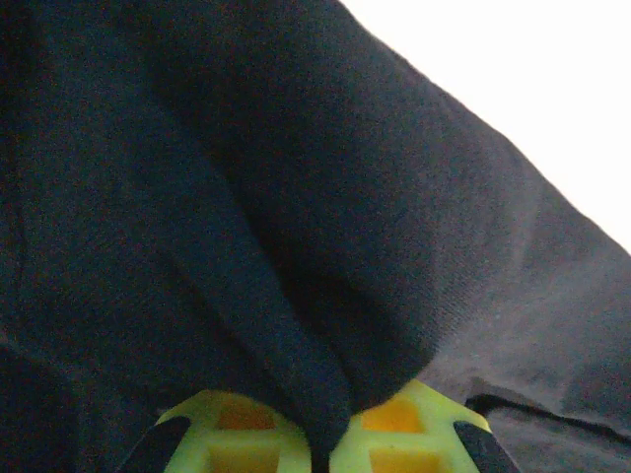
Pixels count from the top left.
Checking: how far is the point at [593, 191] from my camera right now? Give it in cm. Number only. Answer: 28.1
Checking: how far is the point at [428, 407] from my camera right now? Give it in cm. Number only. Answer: 6.6
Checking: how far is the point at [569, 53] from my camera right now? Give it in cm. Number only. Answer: 27.6
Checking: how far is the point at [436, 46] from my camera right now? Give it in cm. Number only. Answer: 24.6
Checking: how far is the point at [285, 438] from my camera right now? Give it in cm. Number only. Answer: 5.8
